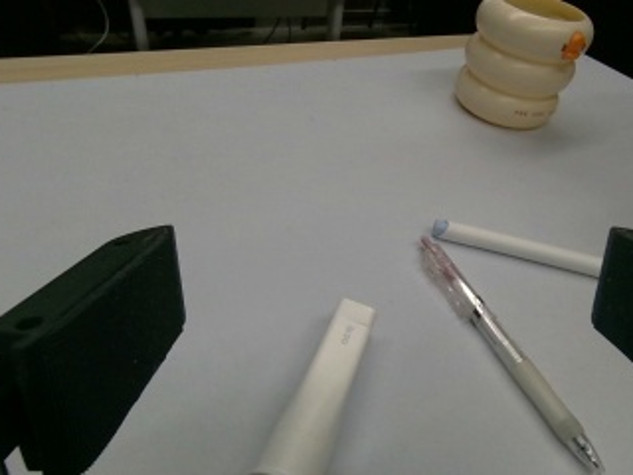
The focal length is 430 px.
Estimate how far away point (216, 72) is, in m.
0.405
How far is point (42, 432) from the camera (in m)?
0.055
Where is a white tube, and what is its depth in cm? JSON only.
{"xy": [297, 452], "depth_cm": 15.1}
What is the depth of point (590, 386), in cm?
21.9
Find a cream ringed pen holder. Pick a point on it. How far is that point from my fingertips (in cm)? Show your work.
Where the fingertips would meet: pixel (399, 262), depth ≈ 11.2 cm
Cream ringed pen holder: pixel (531, 40), depth ≈ 35.1 cm
Ahead = object depth - fingertip depth = 35.1 - 11.2 = 23.9 cm
Right of the fingertips ≈ 13.2 cm
Down from the fingertips ≈ -16.9 cm
Straight-line distance = √(ahead² + right² + down²) = √(23.9² + 13.2² + (-16.9)²) = 32.1 cm
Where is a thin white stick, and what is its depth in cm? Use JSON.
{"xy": [552, 256], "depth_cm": 27.4}
